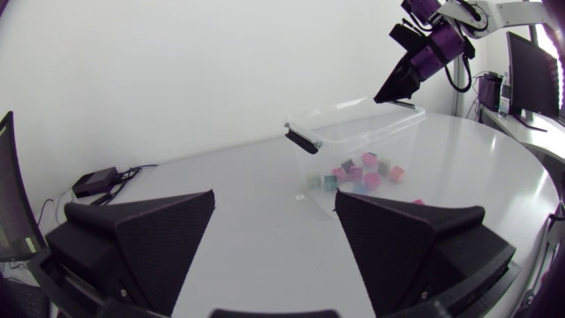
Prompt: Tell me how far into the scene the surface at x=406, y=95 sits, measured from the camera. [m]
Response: 0.250 metres

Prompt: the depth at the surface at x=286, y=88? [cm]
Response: 73.3 centimetres

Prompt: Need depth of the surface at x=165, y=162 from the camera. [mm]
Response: 729 millimetres

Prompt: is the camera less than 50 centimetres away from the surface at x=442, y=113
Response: no

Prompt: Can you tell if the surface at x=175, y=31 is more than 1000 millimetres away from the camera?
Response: no

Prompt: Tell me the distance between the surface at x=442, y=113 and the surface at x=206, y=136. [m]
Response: 1.453 metres

